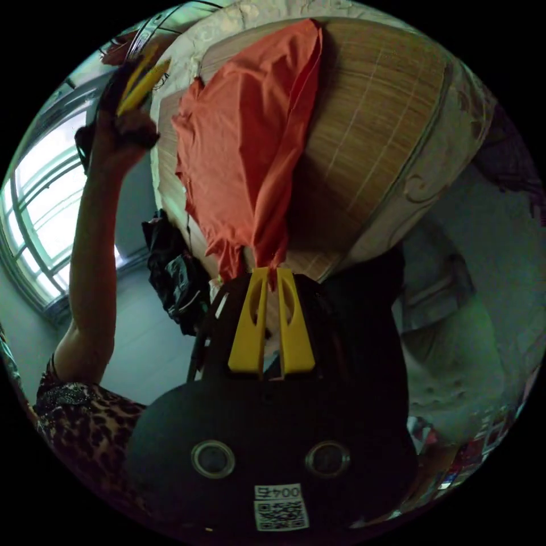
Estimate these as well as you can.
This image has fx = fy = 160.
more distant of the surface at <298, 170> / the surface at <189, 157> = surface at <189, 157>
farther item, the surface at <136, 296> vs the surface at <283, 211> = surface at <136, 296>
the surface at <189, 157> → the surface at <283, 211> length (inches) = 20.1
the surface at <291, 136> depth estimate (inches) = 7.6
